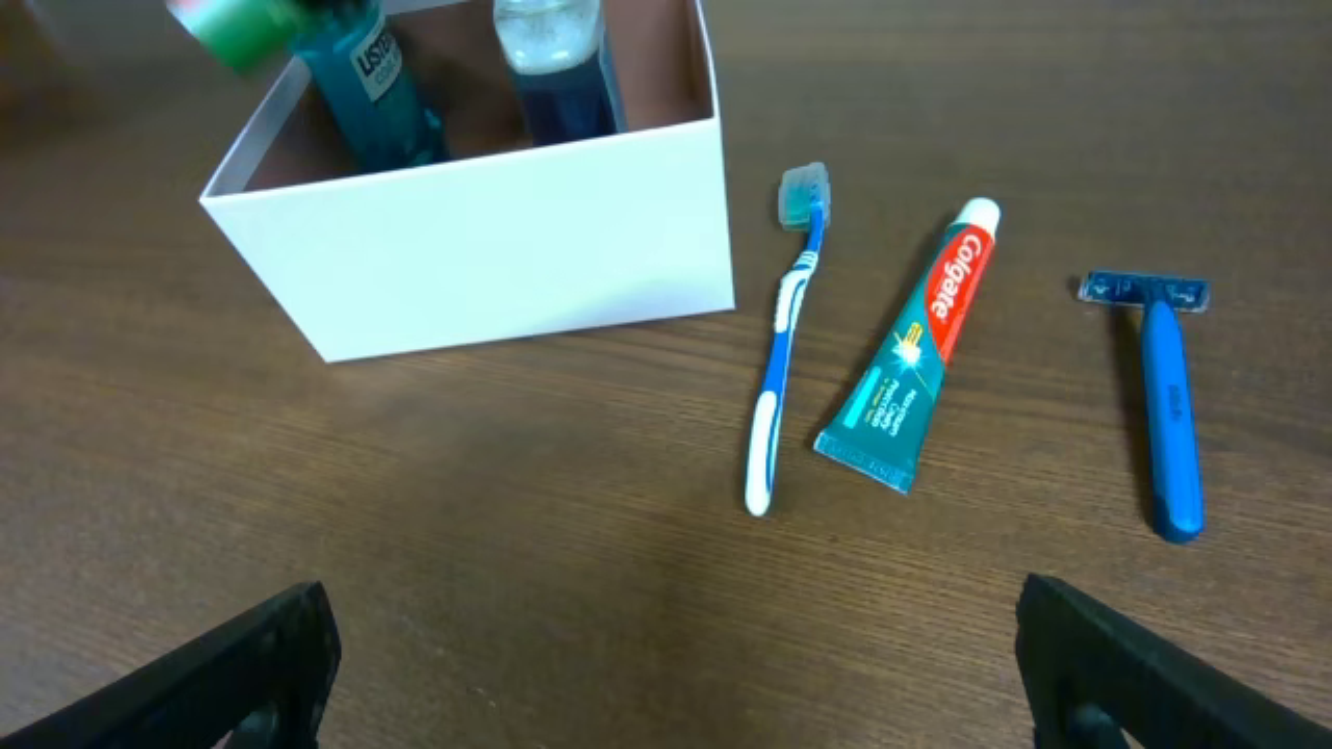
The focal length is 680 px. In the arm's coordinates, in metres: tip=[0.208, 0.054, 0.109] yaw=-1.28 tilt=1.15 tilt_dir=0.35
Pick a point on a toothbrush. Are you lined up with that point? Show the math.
Toothbrush: at (806, 190)
Going straight down, the gripper lands: below the picture
Error right in the picture ≈ 0.056 m
Error up in the picture ≈ 0.243 m
Picture right, in the arm's axes = (cos(yaw), sin(yaw)) = (cos(-1.28), sin(-1.28)) = (0.287, -0.958)
Picture up, in the arm's axes = (-sin(yaw), cos(yaw)) = (0.958, 0.287)
Move = error right · picture right + error up · picture up = 0.056 · (0.287, -0.958) + 0.243 · (0.958, 0.287) = (0.249, 0.016) m
Target = tip + move = (0.208, 0.054) + (0.249, 0.016) = (0.457, 0.070) m
Length of the move = √(0.249² + 0.016²) = 0.250 m
Lined up (within 0.02 m)? 0.250 ≥ 0.02, so no
